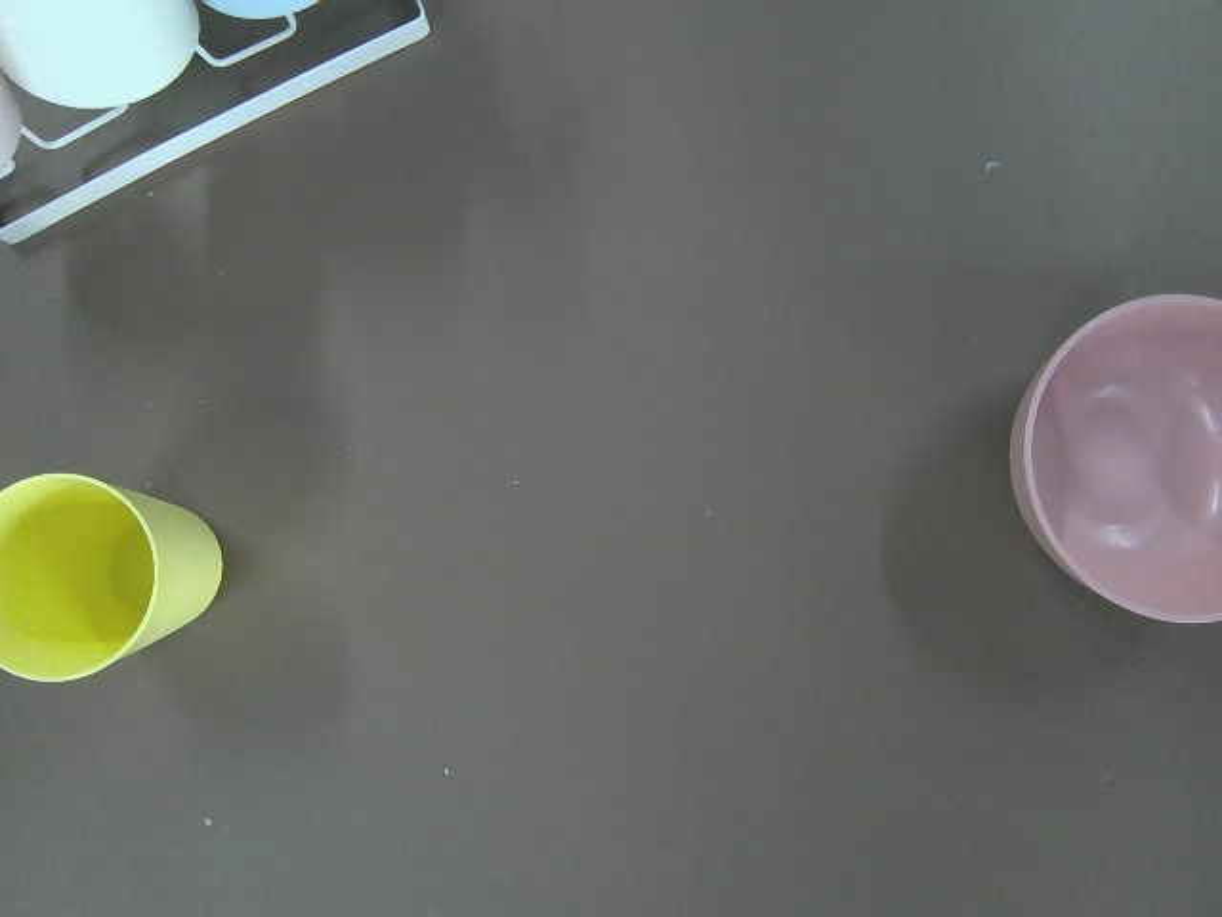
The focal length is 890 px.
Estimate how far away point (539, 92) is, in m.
0.418
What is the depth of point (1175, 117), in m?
0.424
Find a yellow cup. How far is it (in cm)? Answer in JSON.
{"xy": [107, 568], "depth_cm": 38.6}
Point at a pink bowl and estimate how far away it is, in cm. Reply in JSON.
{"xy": [1117, 425], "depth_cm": 41.0}
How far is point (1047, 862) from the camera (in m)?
0.394
